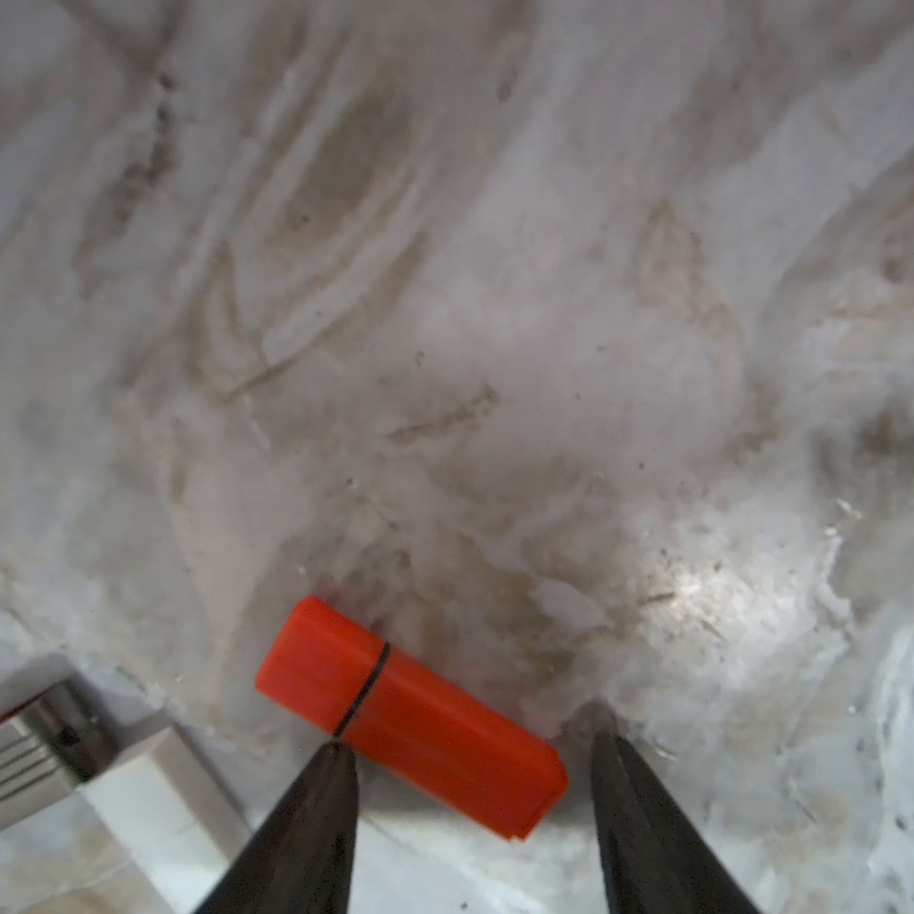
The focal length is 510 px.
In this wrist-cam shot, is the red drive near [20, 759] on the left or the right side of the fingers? left
